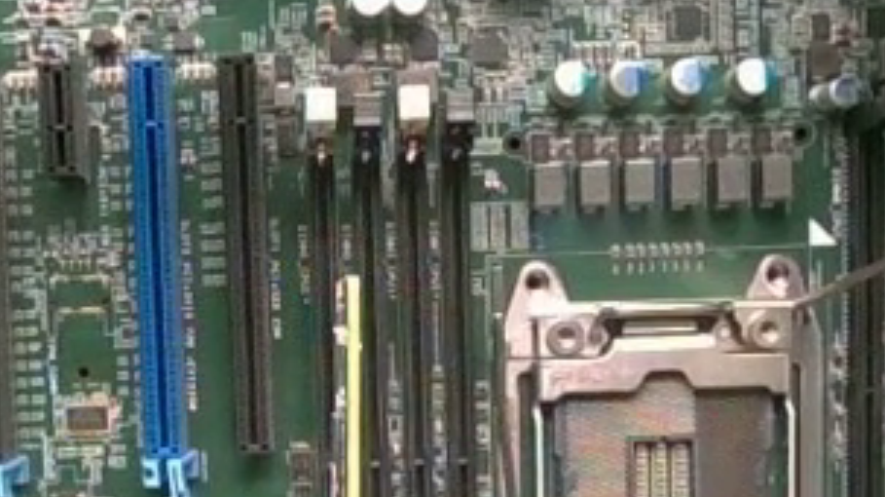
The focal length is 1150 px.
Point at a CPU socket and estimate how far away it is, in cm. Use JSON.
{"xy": [658, 454], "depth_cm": 26.8}
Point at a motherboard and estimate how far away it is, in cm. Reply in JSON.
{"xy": [340, 241], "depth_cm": 26.7}
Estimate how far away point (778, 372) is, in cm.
26.3
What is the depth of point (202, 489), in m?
0.273
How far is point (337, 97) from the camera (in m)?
0.264
